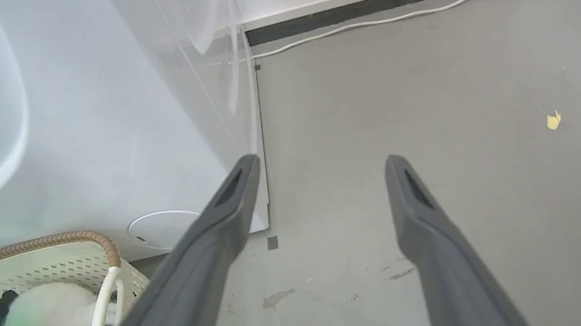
distance the point at [345, 278] and the point at [316, 274]
Report lengths in centimetres. Round it.
4
When you look at this photo, can you tell me which of the two, the point at [150, 177] or the point at [21, 47], is positioned farther away from the camera that took it?
point at [150, 177]
Estimate how far from the lens the point at [316, 274] is. Report lengths in centimetres. Round it.
46
